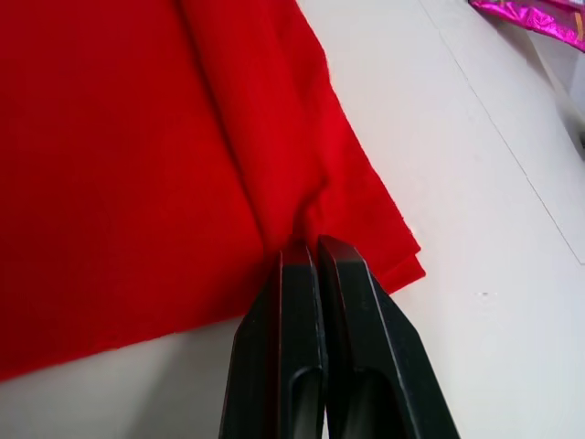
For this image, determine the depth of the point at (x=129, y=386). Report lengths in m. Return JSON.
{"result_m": 0.076}
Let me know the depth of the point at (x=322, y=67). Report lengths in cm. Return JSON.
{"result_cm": 14.5}
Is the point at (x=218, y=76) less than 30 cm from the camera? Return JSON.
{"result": true}
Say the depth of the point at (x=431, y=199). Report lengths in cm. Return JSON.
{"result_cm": 15.3}
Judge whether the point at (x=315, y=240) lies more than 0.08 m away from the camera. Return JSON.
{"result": true}
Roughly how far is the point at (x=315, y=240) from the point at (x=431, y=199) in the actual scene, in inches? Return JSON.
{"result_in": 3.0}
